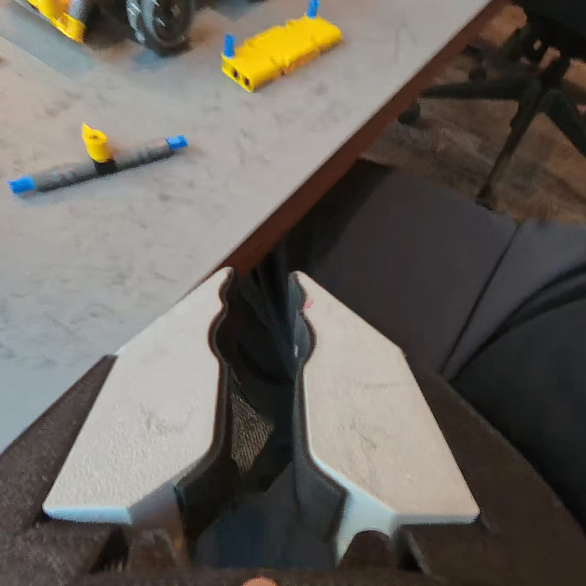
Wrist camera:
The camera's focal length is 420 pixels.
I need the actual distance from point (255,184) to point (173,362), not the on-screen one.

~113 millimeters

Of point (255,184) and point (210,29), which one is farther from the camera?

point (210,29)

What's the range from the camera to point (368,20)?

~271 millimeters

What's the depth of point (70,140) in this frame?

~178 millimeters

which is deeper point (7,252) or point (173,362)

point (7,252)

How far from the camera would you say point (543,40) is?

~1069 millimeters

